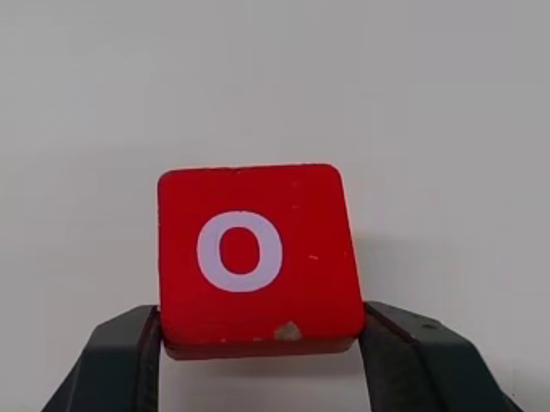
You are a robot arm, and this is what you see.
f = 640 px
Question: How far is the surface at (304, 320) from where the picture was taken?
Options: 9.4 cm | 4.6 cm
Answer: 9.4 cm

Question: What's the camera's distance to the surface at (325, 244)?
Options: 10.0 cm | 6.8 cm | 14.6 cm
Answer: 10.0 cm

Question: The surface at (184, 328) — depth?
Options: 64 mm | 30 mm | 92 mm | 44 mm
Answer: 92 mm

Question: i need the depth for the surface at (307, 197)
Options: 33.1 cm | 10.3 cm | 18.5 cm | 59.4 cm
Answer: 10.3 cm

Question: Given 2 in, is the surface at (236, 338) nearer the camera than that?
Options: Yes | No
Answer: No

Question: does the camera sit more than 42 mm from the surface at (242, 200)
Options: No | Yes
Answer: Yes

